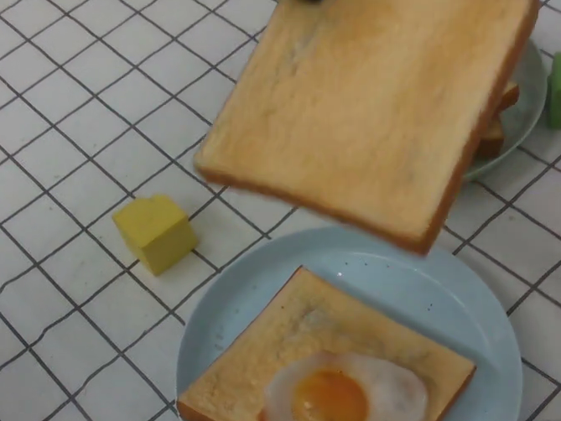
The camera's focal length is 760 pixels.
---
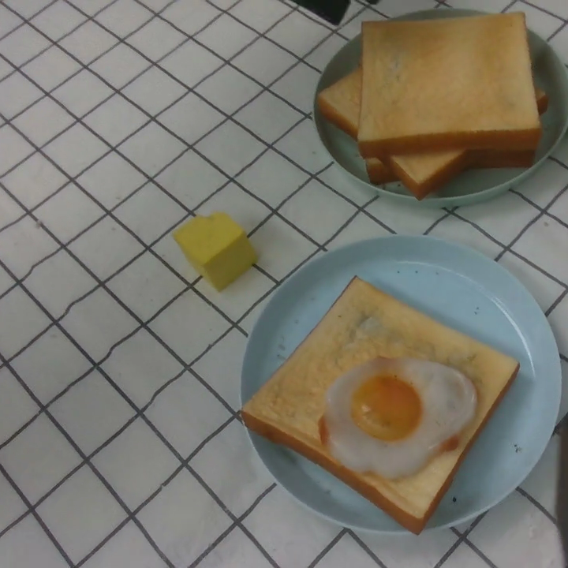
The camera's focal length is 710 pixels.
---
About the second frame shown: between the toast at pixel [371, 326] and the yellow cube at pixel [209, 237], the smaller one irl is the yellow cube.
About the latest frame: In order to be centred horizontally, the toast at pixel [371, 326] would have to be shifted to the left.
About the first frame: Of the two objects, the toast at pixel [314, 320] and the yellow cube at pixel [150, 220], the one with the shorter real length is the yellow cube.
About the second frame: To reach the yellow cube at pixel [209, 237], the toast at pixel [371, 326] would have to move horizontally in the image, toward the left.
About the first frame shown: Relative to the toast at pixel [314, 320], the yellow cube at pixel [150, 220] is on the left in the image.
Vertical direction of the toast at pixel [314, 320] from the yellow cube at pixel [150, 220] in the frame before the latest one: down
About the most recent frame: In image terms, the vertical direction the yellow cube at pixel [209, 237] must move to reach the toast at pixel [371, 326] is down.
